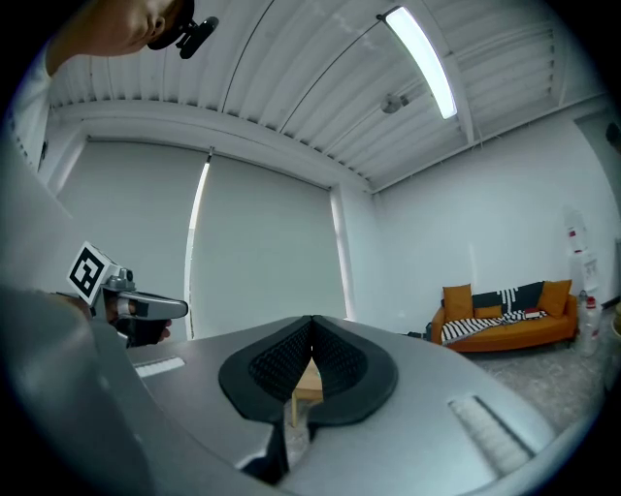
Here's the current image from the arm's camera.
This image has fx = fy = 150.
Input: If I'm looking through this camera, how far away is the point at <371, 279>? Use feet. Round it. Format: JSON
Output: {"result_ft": 7}
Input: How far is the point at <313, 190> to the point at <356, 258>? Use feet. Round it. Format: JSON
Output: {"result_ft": 4}
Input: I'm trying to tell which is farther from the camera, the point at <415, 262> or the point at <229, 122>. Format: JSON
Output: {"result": "point at <415, 262>"}
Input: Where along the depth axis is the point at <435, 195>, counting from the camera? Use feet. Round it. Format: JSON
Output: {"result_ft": 6}
